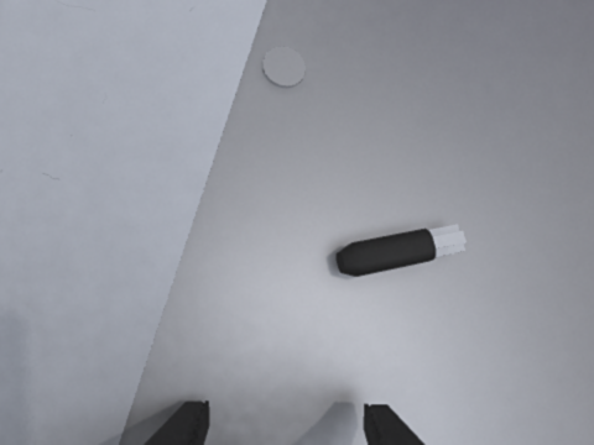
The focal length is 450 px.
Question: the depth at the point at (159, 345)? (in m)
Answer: roughly 0.166 metres

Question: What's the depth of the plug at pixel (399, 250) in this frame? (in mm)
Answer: roughly 181 millimetres

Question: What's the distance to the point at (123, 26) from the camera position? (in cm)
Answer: roughly 18.8 centimetres

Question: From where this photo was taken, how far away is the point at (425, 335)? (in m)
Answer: roughly 0.190 metres

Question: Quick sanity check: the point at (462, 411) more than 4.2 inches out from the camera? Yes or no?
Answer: yes

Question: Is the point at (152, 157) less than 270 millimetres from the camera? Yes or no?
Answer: yes

